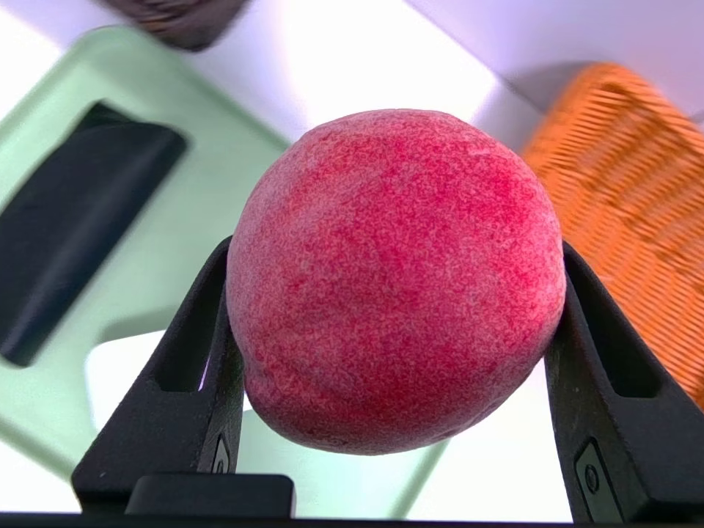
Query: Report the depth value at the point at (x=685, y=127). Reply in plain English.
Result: The point at (x=685, y=127) is at a depth of 0.341 metres.
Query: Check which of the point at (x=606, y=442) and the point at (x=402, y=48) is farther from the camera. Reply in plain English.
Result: Out of the point at (x=606, y=442) and the point at (x=402, y=48), the one further from the camera is the point at (x=402, y=48).
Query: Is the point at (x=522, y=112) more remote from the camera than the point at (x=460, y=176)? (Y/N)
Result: Y.
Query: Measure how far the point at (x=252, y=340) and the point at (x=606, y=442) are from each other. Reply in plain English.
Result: distance from the point at (x=252, y=340) to the point at (x=606, y=442) is roughly 0.061 metres
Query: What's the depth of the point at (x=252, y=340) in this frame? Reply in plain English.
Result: The depth at the point at (x=252, y=340) is 0.085 metres.
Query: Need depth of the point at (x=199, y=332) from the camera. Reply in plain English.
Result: The camera's distance to the point at (x=199, y=332) comes out to 0.094 metres.
